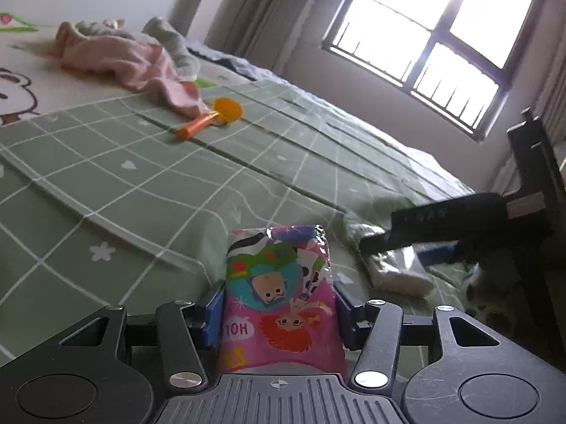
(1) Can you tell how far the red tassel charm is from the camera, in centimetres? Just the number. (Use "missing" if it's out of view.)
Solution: missing
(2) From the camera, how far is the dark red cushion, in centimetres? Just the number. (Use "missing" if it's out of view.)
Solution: missing
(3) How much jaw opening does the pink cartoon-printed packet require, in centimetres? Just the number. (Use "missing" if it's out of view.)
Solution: 4.3
